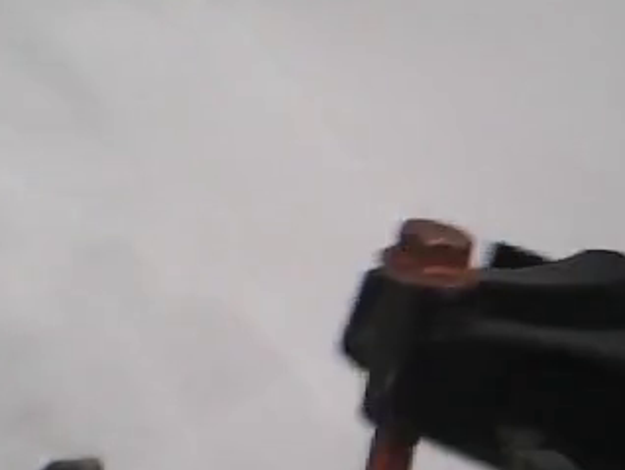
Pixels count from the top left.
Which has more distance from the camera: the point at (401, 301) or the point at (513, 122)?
point at (513, 122)
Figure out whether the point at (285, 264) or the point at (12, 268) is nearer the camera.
point at (12, 268)
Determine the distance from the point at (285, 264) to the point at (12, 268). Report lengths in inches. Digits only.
8.0
